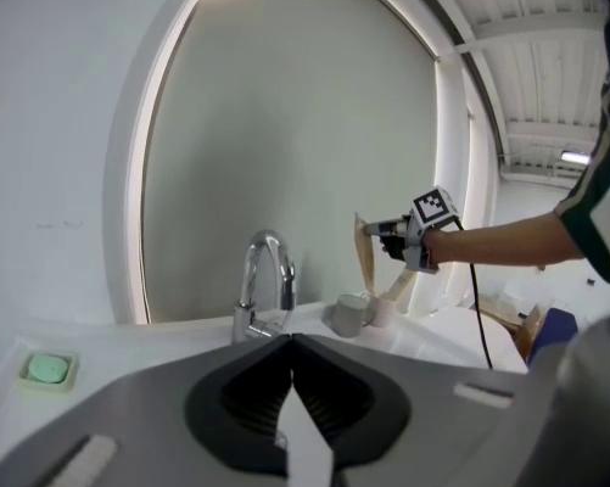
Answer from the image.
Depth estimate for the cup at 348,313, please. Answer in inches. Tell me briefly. In this image, the depth of the cup at 348,313 is roughly 17.4 inches.
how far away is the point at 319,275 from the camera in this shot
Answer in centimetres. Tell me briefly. In this image, the depth of the point at 319,275 is roughly 67.4 centimetres.
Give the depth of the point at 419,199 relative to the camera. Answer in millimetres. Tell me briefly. The point at 419,199 is at a depth of 324 millimetres.
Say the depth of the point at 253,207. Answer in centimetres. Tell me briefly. Seen from the camera, the point at 253,207 lies at a depth of 48.8 centimetres.
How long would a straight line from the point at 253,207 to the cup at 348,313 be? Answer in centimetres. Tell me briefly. A string stretched from the point at 253,207 to the cup at 348,313 would measure 37.6 centimetres.
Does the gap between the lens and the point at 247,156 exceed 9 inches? yes
